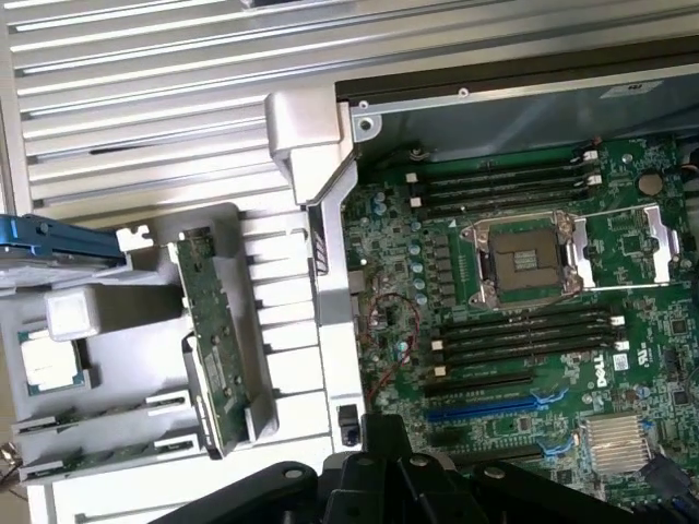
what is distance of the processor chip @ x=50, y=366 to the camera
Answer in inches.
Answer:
about 14.0 inches
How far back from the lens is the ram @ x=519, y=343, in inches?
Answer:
about 14.0 inches
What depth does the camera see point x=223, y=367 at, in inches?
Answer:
about 12.6 inches
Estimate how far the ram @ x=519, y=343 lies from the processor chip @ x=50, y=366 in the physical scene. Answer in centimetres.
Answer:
about 39.0 centimetres
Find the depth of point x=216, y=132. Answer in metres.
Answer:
about 0.384 metres
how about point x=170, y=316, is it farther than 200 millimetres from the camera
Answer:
yes
